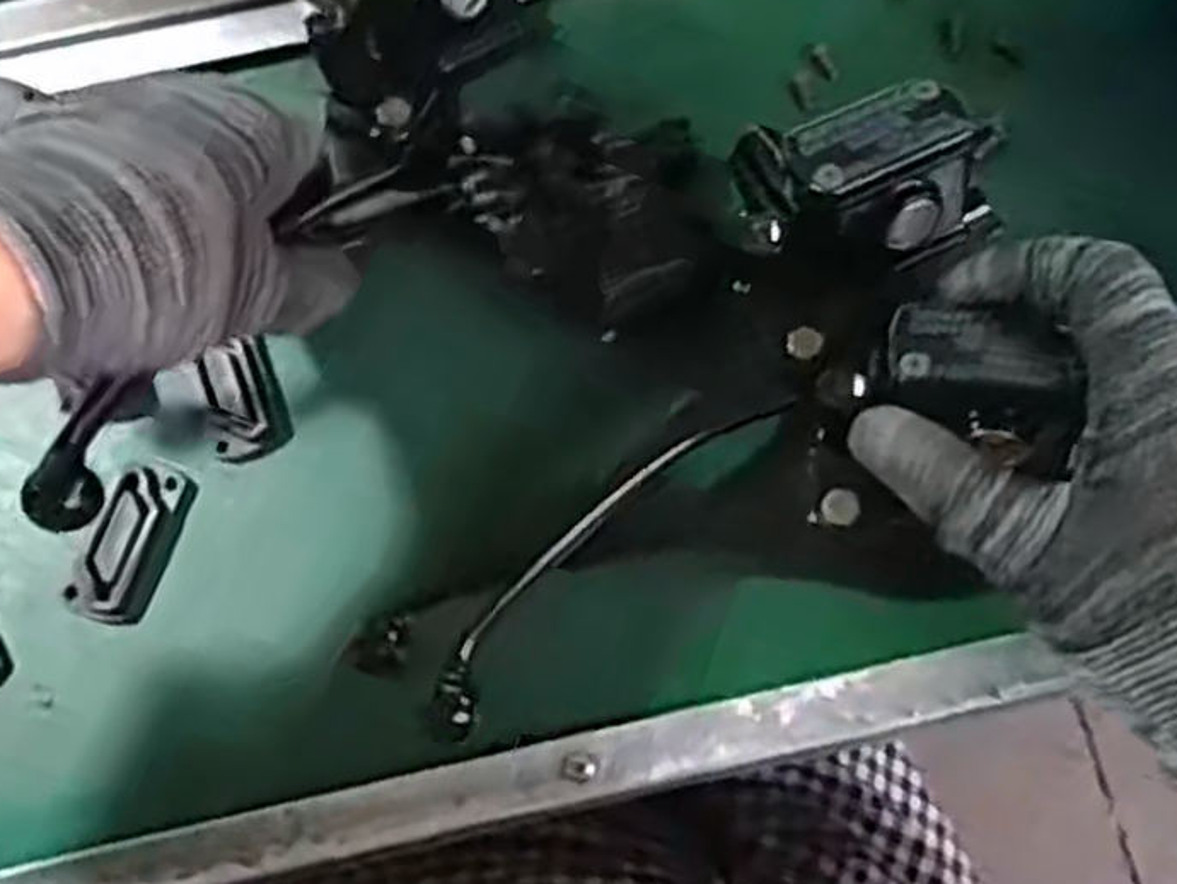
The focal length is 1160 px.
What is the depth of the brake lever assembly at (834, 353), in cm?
31.9
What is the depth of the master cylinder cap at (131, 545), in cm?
35.9
